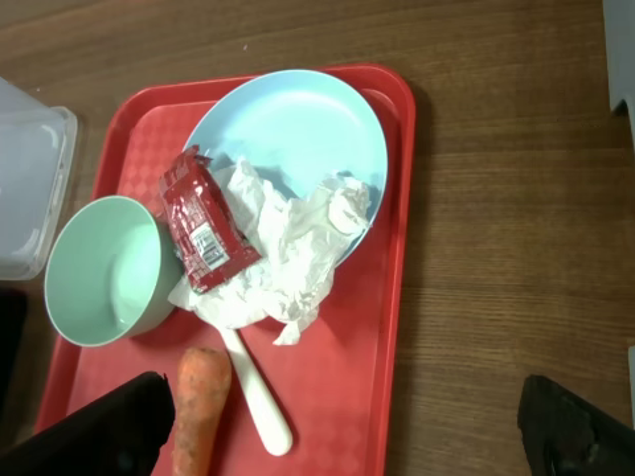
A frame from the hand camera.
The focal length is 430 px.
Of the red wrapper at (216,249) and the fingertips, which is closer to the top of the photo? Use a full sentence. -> The red wrapper at (216,249) is closer to the top edge than the fingertips.
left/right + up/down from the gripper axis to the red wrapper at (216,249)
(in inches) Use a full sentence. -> To line the gripper up with the red wrapper at (216,249) in its own frame, it should move 3.7 in to the left and 2.6 in down.
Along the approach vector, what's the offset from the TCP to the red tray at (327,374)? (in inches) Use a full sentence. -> Along where the gripper points, the separation between its tips and the red tray at (327,374) is 6.4 in.
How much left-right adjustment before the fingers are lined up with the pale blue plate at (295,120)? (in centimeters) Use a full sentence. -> I need to move sideways to line up with the pale blue plate at (295,120), and the move is 4.1 cm to the left.
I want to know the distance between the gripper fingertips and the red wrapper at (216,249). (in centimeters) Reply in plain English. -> Straight-line range from the fingertips to the red wrapper at (216,249): 23.6 cm.
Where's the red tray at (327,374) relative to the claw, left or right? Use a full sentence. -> From the hand's current position, the red tray at (327,374) is to the left.
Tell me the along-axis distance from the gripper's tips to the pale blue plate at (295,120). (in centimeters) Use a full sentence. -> The remaining forward travel before the fingers are even with the pale blue plate at (295,120) is 29.4 cm.
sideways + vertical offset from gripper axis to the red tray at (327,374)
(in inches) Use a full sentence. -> The in-plane displacement from the gripper axis to the red tray at (327,374) amounts to 0.5 in to the left and 5.6 in down.
